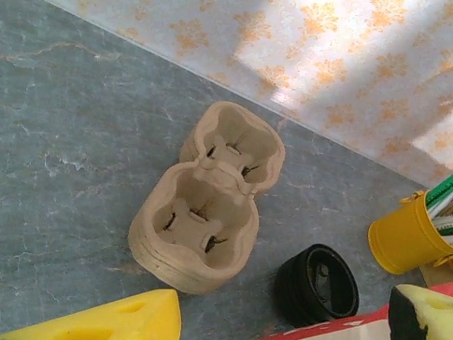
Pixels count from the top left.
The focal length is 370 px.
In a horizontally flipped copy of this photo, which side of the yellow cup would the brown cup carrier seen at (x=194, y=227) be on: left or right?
right
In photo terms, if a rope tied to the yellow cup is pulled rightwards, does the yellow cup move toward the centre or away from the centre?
away from the centre
